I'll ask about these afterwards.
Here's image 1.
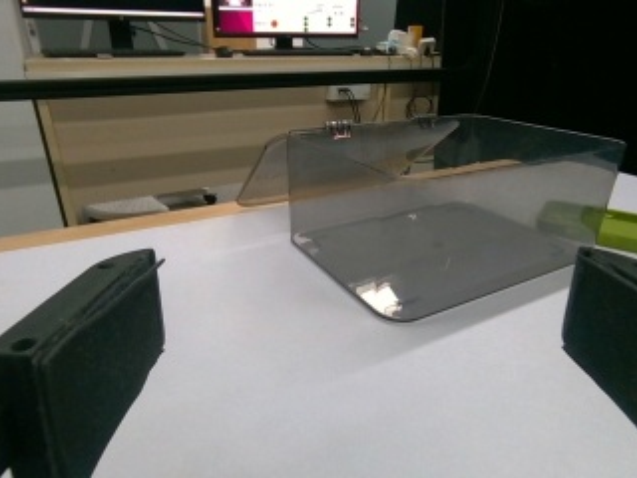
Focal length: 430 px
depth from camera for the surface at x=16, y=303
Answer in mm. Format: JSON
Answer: {"answer_mm": 300}
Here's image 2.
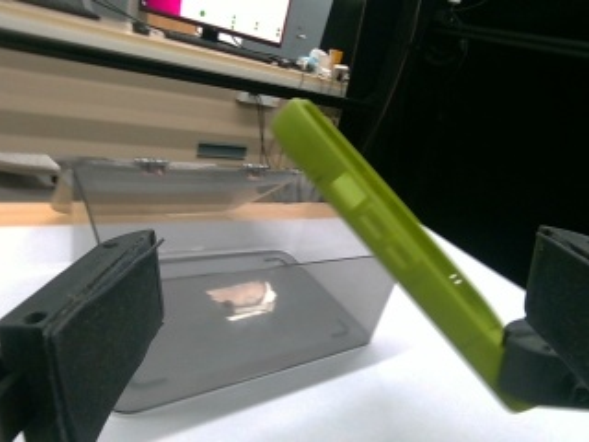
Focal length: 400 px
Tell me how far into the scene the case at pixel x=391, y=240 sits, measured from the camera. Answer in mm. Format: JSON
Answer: {"answer_mm": 136}
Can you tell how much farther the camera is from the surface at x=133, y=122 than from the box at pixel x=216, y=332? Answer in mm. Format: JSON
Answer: {"answer_mm": 1149}
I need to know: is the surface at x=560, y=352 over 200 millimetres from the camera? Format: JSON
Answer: {"answer": false}
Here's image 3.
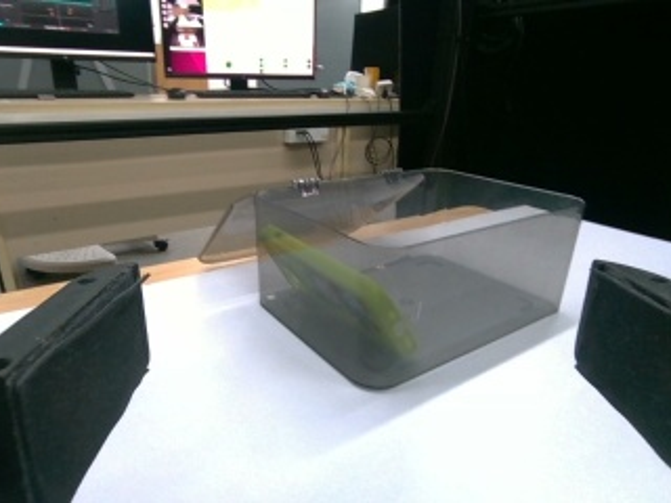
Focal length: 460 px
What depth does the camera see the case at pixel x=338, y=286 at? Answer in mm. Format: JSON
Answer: {"answer_mm": 286}
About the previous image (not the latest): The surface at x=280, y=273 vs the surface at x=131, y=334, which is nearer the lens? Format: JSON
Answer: {"answer": "surface at x=131, y=334"}
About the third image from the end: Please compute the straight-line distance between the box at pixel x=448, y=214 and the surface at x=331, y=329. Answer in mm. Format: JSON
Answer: {"answer_mm": 103}
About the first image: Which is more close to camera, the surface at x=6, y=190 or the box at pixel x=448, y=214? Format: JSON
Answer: {"answer": "box at pixel x=448, y=214"}
